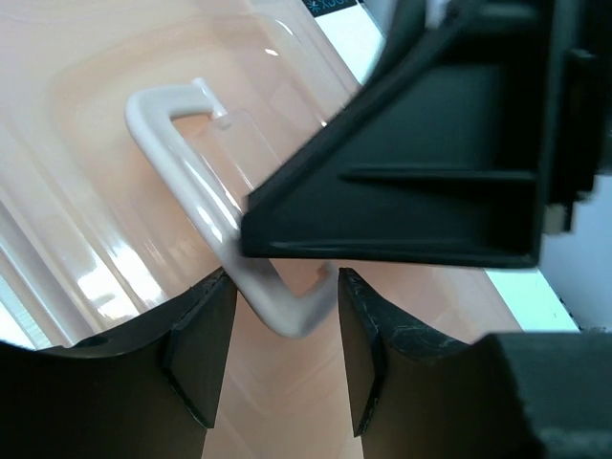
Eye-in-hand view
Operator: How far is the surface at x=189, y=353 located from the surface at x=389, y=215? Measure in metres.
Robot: 0.065 metres.
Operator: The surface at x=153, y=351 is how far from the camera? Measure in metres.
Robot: 0.071 metres.
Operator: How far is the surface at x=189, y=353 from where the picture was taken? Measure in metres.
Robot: 0.092 metres.
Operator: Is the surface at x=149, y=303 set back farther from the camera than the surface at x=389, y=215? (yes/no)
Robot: Yes.
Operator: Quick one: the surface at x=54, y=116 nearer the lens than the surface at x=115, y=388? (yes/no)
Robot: No.
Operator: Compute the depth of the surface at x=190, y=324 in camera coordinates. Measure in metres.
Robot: 0.092 metres.
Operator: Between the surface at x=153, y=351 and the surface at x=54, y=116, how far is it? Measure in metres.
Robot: 0.206 metres.
